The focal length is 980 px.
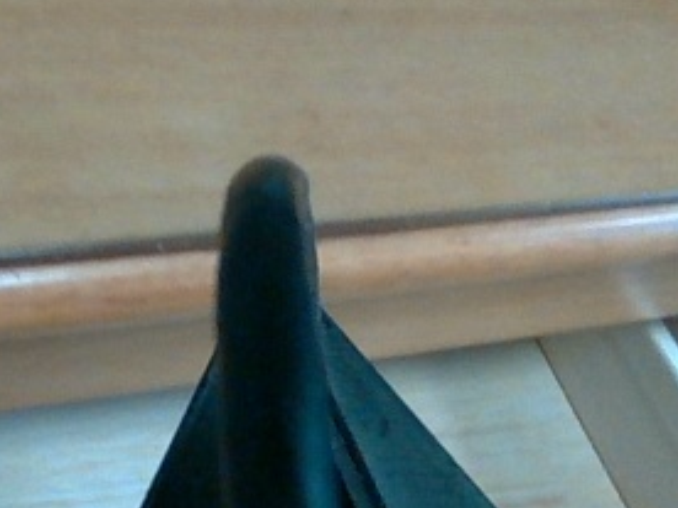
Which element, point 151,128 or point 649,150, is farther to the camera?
point 649,150

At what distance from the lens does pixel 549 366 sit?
1.735 ft

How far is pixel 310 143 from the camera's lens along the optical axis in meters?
0.276

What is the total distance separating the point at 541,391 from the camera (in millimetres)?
517

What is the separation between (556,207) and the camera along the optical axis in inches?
11.72

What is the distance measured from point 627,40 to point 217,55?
159 mm

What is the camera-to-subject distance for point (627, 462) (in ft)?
1.592

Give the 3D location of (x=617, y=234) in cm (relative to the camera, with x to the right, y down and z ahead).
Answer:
(8.1, -0.7, 30.9)

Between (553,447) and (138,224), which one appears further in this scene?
(553,447)

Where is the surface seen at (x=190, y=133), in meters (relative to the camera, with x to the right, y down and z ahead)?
(-0.040, -0.033, 0.263)

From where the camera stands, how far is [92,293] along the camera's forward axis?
0.753 ft

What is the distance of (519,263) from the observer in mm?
296

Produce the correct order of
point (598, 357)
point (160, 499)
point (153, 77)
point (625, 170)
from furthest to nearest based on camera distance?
1. point (598, 357)
2. point (625, 170)
3. point (153, 77)
4. point (160, 499)

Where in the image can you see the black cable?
[266, 263]

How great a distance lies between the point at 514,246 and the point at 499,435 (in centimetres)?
22.2

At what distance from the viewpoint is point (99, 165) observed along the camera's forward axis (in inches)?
9.62

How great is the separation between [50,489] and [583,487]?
0.246 metres

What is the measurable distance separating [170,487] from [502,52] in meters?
0.280
